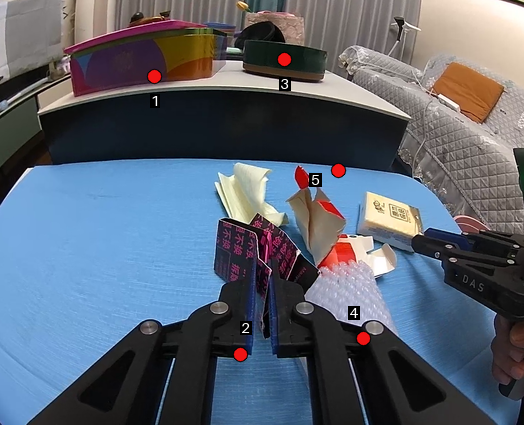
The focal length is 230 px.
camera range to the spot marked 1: 23.3 cm.
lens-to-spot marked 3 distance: 27.0 cm.
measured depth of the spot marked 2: 6.4 cm.
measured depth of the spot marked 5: 29.5 cm.
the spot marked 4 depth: 6.3 cm.
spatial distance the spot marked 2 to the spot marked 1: 31.2 cm.
